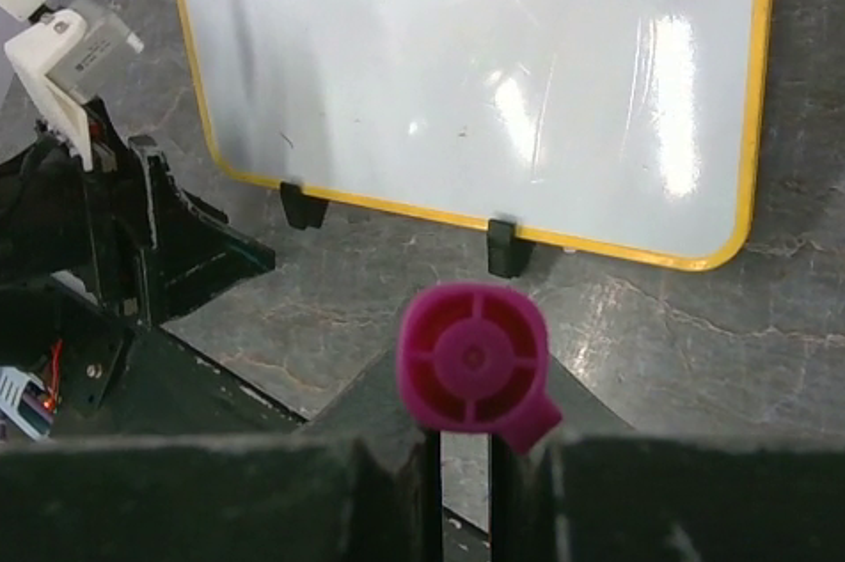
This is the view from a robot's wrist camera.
width of the pink cap located at (474, 337)? -> 1.6 centimetres
how far away is the pink cap located at (474, 337) from the camera in this shot -> 7.1 centimetres
